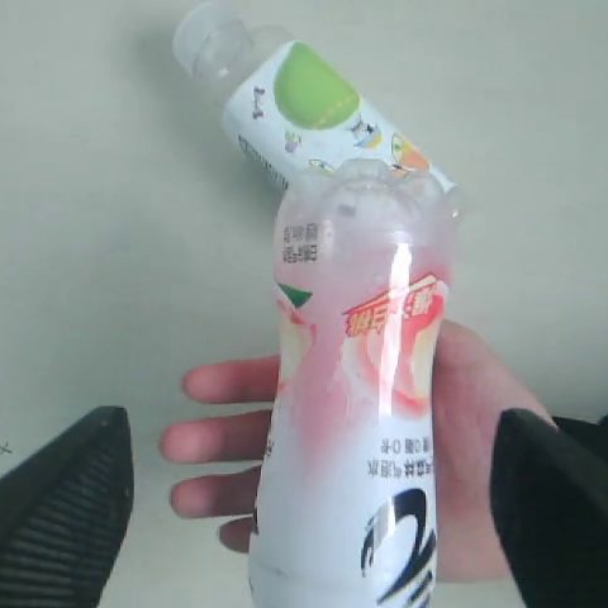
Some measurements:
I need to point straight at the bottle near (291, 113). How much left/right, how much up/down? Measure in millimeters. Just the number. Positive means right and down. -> [-6, -41]
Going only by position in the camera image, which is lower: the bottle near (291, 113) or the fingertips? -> the fingertips
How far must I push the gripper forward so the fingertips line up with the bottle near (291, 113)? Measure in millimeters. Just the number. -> 225
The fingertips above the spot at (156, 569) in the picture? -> yes
